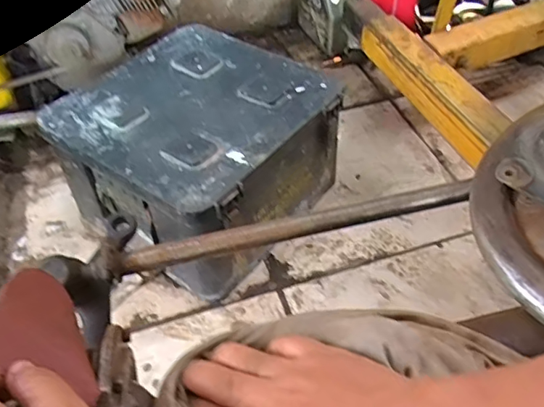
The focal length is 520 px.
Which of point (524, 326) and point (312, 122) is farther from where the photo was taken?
point (312, 122)

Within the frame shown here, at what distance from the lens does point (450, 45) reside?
3.276 ft

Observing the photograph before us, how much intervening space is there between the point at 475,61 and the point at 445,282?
49.6cm

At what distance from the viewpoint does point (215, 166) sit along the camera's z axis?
71.8cm

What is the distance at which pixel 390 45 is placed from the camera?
0.997m

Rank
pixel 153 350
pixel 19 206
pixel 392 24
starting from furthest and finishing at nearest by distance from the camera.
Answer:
1. pixel 392 24
2. pixel 19 206
3. pixel 153 350

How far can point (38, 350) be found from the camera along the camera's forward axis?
321 mm

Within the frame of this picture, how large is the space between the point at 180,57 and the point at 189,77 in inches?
2.29

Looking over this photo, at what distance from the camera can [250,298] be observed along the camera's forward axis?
82.4 centimetres

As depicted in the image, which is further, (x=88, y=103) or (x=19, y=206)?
(x=19, y=206)

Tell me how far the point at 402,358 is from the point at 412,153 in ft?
2.512

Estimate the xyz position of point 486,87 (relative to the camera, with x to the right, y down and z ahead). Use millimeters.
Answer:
(487, -263, 1175)

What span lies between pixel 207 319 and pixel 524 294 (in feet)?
1.671

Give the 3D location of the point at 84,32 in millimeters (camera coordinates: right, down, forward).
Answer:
(-341, -310, 939)

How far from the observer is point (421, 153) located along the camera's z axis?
3.405 ft

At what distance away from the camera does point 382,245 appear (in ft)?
2.921

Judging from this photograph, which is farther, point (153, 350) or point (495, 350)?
point (153, 350)

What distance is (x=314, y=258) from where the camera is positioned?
87.6cm

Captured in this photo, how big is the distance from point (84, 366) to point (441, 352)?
232 mm

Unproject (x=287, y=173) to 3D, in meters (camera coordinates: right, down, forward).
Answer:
(0.025, -0.048, 0.819)

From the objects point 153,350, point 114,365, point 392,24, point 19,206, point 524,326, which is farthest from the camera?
point 392,24

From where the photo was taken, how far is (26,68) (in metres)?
0.955

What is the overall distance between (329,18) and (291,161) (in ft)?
1.730
